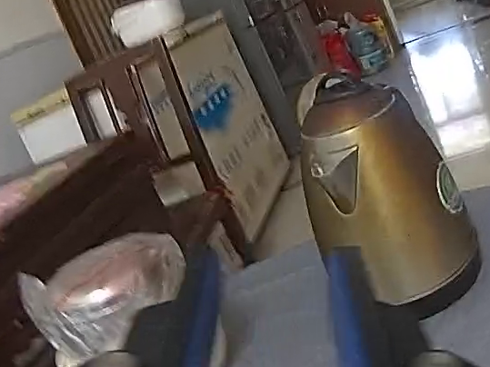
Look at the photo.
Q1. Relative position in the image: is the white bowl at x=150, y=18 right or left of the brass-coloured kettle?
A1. left

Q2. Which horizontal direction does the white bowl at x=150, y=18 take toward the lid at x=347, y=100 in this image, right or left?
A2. right

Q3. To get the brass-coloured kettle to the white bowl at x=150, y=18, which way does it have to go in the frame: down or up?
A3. up

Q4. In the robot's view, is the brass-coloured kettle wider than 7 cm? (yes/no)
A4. yes

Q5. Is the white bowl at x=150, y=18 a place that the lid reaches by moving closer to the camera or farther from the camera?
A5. farther

